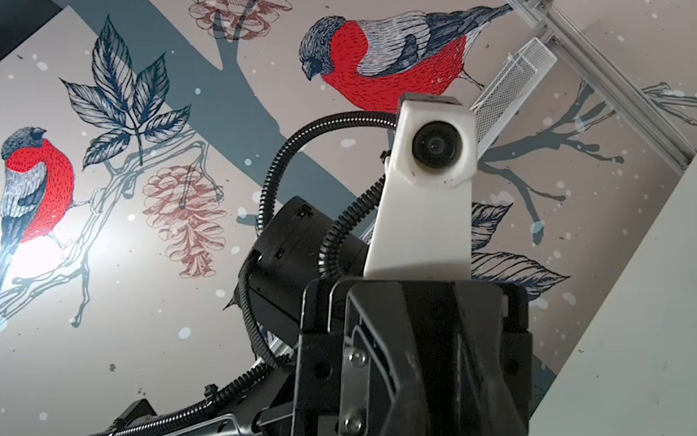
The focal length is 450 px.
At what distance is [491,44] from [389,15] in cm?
19.3

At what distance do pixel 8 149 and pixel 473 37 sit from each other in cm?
73.2

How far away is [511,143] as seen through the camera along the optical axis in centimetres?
77.4

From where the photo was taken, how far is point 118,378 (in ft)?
2.550

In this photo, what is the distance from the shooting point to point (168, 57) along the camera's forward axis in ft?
2.534

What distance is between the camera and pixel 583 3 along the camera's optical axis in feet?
2.224

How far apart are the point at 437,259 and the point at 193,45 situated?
2.307 ft

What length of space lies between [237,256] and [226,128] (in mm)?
191

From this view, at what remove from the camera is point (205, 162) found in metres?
0.774

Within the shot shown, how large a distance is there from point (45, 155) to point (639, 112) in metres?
0.984

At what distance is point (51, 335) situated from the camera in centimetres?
77.6

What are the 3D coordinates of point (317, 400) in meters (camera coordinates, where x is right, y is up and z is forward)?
(-0.010, -0.069, 0.206)

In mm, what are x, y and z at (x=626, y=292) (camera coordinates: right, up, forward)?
(439, -114, 659)

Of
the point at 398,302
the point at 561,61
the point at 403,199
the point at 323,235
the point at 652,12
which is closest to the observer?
the point at 398,302

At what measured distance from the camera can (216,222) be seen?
77.5 cm

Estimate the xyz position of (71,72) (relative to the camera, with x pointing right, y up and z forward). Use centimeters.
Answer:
(-40.9, 21.4, 77.3)

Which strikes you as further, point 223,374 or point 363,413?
point 223,374

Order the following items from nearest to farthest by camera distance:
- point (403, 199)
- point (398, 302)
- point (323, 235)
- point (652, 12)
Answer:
1. point (398, 302)
2. point (403, 199)
3. point (323, 235)
4. point (652, 12)

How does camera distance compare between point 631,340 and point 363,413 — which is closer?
point 363,413

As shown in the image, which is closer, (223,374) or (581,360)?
(581,360)

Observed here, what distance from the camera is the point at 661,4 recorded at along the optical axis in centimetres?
55.8

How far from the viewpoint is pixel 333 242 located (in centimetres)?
26.7

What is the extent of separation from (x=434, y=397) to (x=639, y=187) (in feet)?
2.595
